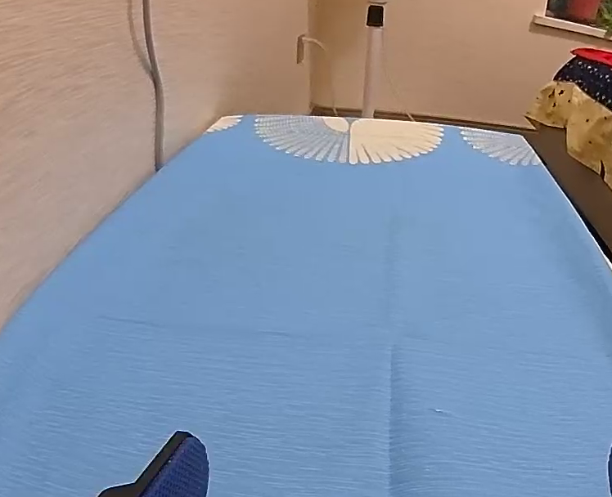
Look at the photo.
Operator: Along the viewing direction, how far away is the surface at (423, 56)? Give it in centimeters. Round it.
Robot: 162 cm
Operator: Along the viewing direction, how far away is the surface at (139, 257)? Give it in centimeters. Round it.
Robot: 40 cm
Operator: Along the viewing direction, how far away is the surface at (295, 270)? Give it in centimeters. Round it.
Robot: 39 cm
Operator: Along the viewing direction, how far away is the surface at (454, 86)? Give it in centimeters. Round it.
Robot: 166 cm
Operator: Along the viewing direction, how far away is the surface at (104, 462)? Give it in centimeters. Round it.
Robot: 24 cm
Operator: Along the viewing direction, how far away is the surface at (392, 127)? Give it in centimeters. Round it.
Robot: 70 cm
